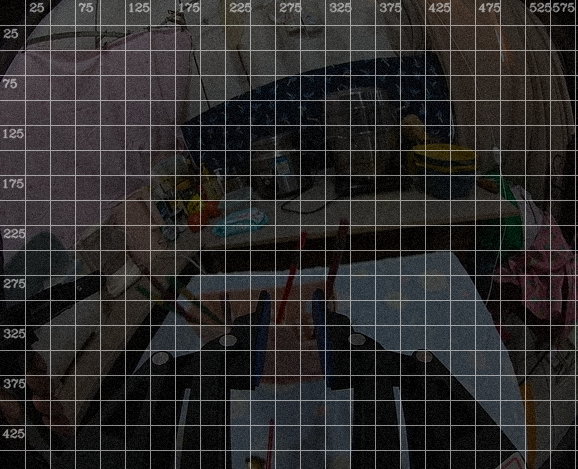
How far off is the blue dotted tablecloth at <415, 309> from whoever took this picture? 13.4 inches
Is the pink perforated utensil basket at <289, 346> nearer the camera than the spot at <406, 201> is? yes
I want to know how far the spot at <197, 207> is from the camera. 39.6 inches
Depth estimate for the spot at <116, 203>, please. 22.9 inches
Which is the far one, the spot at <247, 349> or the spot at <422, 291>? the spot at <422, 291>
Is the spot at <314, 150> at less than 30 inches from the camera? no
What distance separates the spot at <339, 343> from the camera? 3.1 inches
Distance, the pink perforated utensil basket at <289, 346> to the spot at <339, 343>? 7.2 inches
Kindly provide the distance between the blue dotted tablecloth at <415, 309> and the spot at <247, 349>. 14.3 inches
